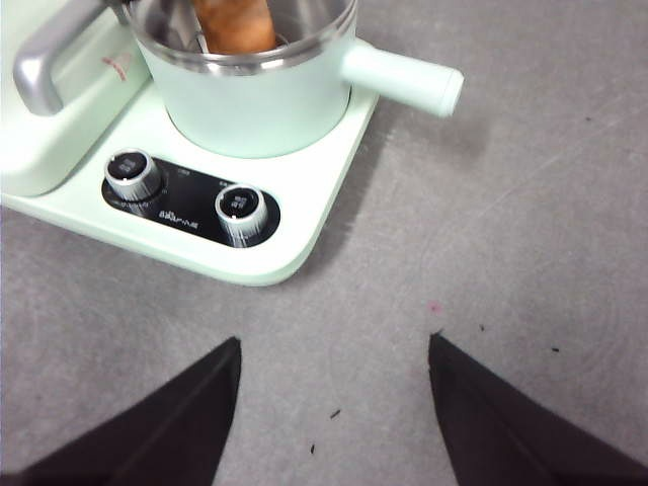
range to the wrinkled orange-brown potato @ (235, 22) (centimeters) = 31
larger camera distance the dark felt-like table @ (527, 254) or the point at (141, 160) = dark felt-like table @ (527, 254)
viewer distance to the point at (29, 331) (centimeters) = 34
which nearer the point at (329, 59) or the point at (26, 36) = point at (329, 59)
